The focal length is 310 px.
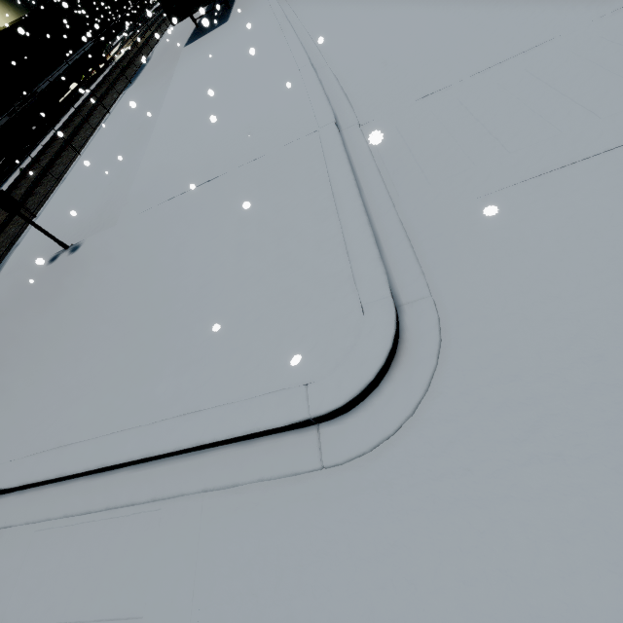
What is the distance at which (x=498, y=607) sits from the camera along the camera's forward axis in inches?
80.0

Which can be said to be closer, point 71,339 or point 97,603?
point 97,603

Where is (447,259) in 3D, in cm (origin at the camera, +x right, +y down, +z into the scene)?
(158, -60, 362)

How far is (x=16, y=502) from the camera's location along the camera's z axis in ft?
13.1

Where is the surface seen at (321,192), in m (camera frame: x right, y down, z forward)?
(0.16, -1.84, 4.80)

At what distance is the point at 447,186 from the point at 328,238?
5.81ft

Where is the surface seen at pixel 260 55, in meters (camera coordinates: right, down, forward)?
(-1.68, -8.38, 10.21)

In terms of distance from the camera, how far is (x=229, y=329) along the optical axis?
3.95 meters

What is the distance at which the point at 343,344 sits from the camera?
3.22m

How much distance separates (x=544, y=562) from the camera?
6.78ft

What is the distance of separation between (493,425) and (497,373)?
0.47m

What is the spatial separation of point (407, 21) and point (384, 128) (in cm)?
468

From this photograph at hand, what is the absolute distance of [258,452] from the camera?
3.14 metres

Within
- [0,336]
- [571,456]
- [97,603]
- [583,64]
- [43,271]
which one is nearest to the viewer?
[571,456]

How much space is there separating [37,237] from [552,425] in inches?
497

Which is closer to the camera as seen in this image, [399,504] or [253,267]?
[399,504]

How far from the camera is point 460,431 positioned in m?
2.64

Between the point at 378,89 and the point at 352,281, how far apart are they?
5243 millimetres

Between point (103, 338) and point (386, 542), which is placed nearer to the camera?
point (386, 542)

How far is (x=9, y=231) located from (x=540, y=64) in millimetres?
14419

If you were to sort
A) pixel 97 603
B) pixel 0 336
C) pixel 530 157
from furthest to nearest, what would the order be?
pixel 0 336, pixel 530 157, pixel 97 603

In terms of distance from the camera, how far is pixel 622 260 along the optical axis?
9.50 ft

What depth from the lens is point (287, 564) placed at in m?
2.60
